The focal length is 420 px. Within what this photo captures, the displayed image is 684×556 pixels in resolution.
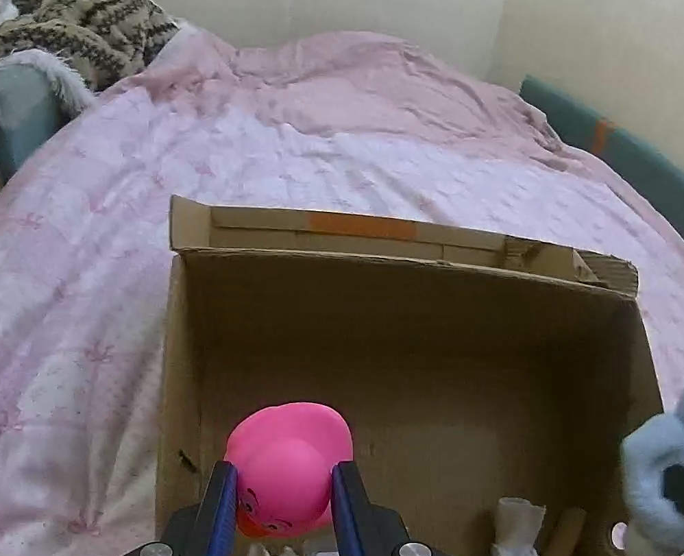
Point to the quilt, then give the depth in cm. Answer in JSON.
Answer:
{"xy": [49, 308], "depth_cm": 29.0}

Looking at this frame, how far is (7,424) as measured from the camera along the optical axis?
212 millimetres

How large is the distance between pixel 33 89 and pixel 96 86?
18.6 centimetres

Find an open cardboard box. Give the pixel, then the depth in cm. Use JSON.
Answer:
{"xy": [425, 342], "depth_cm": 27.6}

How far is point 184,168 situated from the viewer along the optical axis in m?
0.524

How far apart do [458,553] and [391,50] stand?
4.936 ft

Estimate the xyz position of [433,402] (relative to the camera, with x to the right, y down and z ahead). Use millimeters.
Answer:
(65, 83, 277)

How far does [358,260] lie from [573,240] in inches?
24.77

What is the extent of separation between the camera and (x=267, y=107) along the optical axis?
3.061ft

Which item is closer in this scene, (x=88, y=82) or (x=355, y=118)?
(x=88, y=82)

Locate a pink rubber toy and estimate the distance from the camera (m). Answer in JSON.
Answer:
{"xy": [289, 438], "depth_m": 0.123}

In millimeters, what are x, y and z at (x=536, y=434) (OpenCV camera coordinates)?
(152, 110, 281)

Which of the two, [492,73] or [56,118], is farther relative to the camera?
[492,73]

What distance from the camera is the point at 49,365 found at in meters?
0.254

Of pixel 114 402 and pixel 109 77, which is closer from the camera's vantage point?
pixel 114 402

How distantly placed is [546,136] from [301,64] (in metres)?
0.807

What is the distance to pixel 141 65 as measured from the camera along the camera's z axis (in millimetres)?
688

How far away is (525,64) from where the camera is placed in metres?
1.535

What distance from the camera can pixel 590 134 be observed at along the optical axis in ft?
3.848

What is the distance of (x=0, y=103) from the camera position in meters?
0.311
